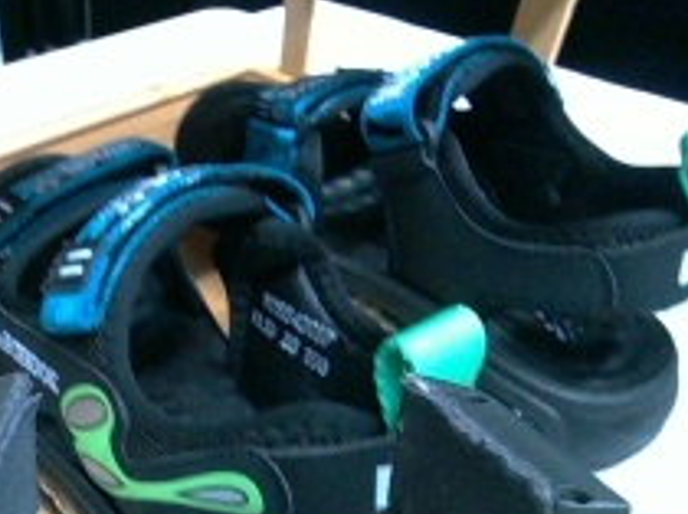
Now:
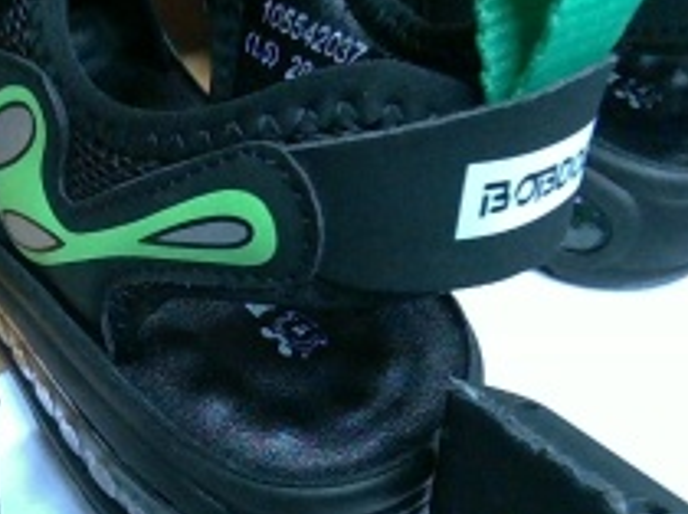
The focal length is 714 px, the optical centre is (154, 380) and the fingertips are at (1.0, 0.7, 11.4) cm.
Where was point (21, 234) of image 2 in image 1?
[94, 471]
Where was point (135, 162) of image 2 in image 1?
[172, 447]
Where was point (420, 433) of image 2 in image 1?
out of view
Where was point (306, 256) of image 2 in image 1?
out of view
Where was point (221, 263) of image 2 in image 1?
[228, 513]
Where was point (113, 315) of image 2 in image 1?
out of view
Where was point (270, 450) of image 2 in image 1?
out of view
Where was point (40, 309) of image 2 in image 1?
out of view
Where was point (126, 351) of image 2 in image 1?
out of view
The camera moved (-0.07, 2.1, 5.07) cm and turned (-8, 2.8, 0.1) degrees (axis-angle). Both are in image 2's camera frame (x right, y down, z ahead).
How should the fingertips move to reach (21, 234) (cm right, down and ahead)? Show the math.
Same point in image 1: (94, 471)
Lens distortion: small
With the camera's turn undone = (94, 471) rotated by (8, -2.8, -0.1) degrees = (59, 371)
Shift in y = 371 - 234 = 137 px
Pixels from centre = 371 - 380 = -9 px
Depth = (focal length × move down - pixels from centre × move ahead) / shift = (714 × 2.1 - (-9) × 5.07) / 137 = (1499.4 - (-45.63)) / 137 = 1545.03 / 137 = 11.3 cm
Right of the camera = (x - centre x) × depth / focal length = (21 - 154) × 11.3 / 714 = -2.1 cm
Down from the camera = (y - centre y) × depth / focal length = (234 - 380) × 11.3 / 714 = -2.3 cm
Offset = (right, down, depth) - fingertips = (-2.1, -2.3, 11.3) - (1.0, 0.7, 11.4) = (-3.1, -3.0, -0.1) cm
Between the fingers? no
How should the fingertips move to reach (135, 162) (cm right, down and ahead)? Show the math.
Same point in image 1: (172, 447)
Lens distortion: small
With the camera's turn undone = (172, 447) rotated by (8, -2.8, -0.1) degrees = (137, 347)
Shift in y = 347 - 162 = 185 px
Pixels from centre = 347 - 380 = -33 px
Depth = (focal length × move down - pixels from centre × move ahead) / shift = (714 × 2.1 - (-33) × 5.07) / 185 = (1499.4 - (-167.31)) / 185 = 1666.71 / 185 = 9.0 cm
Right of the camera = (x - centre x) × depth / focal length = (135 - 154) × 9.0 / 714 = -0.2 cm
Down from the camera = (y - centre y) × depth / focal length = (162 - 380) × 9.0 / 714 = -2.7 cm
Offset = (right, down, depth) - fingertips = (-0.2, -2.7, 9.0) - (1.0, 0.7, 11.4) = (-1.2, -3.4, -2.4) cm
Between the fingers? no
